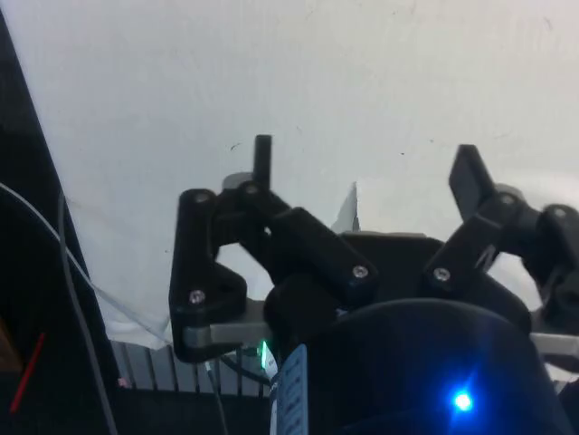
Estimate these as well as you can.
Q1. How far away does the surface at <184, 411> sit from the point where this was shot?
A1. approx. 43.9 in

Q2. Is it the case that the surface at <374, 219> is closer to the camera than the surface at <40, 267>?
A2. yep

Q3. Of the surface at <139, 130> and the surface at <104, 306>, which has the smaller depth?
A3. the surface at <139, 130>

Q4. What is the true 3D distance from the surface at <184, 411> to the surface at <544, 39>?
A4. approx. 36.4 in

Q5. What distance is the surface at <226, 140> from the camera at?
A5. approx. 25.4 in

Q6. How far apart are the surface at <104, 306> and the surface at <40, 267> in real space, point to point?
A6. approx. 24.1 in

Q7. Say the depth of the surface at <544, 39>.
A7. approx. 21.0 in

